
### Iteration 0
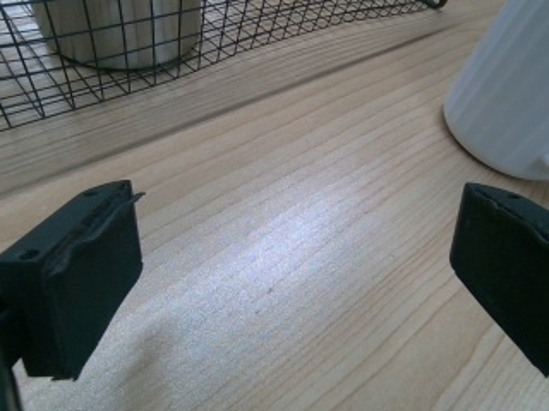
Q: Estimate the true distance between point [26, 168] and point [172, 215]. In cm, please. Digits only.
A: 6
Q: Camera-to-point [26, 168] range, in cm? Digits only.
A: 15
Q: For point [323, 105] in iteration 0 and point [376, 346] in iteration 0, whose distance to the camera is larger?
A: point [323, 105] in iteration 0
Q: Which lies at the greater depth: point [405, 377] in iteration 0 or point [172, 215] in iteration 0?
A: point [172, 215] in iteration 0

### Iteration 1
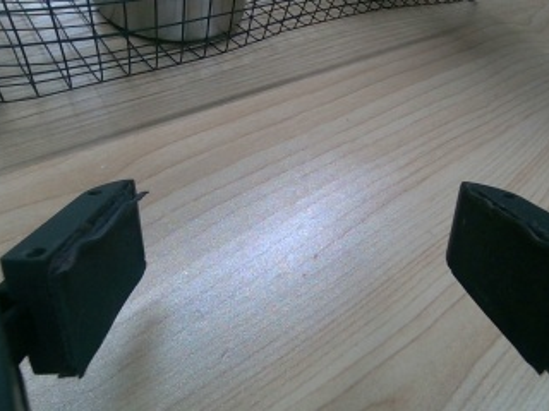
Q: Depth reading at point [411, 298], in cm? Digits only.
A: 14
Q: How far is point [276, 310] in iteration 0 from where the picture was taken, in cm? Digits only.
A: 14
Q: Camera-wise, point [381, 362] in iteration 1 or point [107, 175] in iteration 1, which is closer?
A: point [381, 362] in iteration 1
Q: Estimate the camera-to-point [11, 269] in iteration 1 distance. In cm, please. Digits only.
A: 6
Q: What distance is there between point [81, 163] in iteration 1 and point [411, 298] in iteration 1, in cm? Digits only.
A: 14
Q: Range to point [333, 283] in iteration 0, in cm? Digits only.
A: 15
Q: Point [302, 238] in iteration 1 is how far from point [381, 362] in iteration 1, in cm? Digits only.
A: 5
